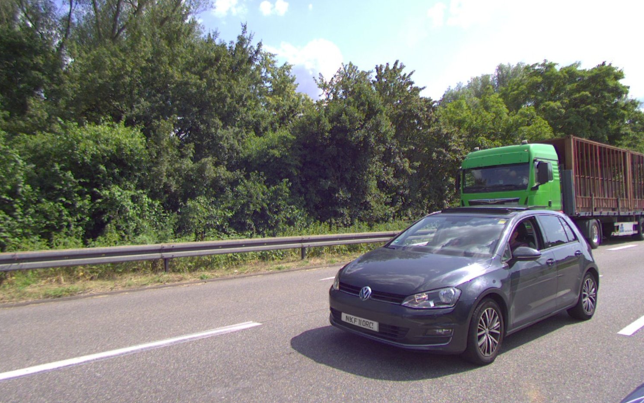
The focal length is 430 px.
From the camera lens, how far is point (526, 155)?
1371cm

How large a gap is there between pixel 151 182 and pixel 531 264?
37.6 ft

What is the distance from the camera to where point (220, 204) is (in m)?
14.5

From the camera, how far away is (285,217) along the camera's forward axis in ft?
50.0

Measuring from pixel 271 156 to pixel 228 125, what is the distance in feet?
17.8

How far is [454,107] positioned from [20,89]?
2661 cm

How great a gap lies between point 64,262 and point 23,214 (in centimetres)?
435

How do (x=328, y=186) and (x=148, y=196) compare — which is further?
(x=328, y=186)

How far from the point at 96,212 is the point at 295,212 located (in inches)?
257

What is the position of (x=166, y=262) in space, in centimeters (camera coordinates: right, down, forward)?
(-337, 128, 905)

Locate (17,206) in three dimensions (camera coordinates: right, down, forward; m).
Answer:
(-7.57, 0.11, 10.04)

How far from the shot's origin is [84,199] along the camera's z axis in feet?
37.5

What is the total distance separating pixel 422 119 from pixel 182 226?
44.9 feet

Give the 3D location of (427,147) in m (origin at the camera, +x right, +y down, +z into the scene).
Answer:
(5.57, -2.77, 23.54)

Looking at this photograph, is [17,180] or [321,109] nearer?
[17,180]

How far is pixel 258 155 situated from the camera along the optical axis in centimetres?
1651

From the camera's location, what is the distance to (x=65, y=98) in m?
14.2

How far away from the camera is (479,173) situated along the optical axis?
16122 mm

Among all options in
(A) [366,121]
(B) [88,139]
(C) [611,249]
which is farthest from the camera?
(A) [366,121]

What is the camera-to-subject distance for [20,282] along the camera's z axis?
7498mm

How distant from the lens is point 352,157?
59.3 feet

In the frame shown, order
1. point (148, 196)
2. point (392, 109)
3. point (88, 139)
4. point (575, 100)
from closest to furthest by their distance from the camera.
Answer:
point (88, 139)
point (148, 196)
point (392, 109)
point (575, 100)

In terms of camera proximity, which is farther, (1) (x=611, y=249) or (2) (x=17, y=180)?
(1) (x=611, y=249)
